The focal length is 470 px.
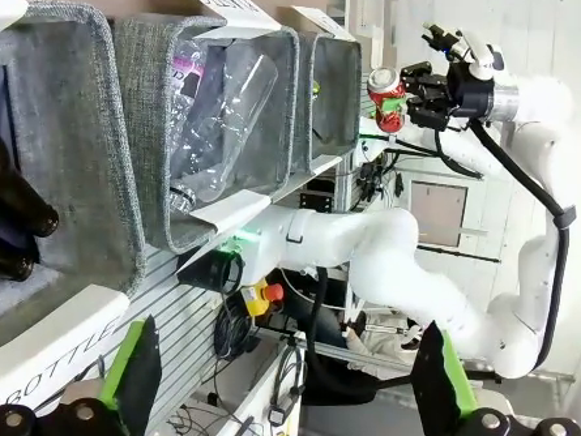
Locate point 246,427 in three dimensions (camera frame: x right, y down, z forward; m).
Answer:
(-0.087, 0.444, 0.934)

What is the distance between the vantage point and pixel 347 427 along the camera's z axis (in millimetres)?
2646

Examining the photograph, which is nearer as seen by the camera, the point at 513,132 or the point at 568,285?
the point at 513,132

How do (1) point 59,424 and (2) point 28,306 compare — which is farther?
(2) point 28,306

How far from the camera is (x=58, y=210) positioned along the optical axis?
0.348 metres

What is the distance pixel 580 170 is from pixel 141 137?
275.5 centimetres

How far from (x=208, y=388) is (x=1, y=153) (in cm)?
76.9

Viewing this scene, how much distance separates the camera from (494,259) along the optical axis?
263.7cm

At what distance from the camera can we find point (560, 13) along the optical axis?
2.236 meters

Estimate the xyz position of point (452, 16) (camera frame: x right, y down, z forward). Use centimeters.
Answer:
(95.6, -115.8, 247.2)

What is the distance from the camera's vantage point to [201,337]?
89.1 centimetres

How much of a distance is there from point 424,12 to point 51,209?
105.17 inches

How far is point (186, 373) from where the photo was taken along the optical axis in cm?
84.7

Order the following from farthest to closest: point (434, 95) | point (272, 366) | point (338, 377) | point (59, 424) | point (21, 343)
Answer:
point (338, 377) → point (272, 366) → point (434, 95) → point (21, 343) → point (59, 424)

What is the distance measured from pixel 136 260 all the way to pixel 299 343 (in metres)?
0.850

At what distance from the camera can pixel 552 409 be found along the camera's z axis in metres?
2.666

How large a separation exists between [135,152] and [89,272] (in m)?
0.108

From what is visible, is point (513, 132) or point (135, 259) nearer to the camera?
point (135, 259)

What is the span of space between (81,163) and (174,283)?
45.8 cm

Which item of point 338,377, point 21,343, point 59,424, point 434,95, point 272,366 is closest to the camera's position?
point 59,424

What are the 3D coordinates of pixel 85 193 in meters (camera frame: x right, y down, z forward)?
(-0.158, -0.019, 0.342)

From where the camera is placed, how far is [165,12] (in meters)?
0.468

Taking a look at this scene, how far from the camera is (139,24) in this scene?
0.363 m
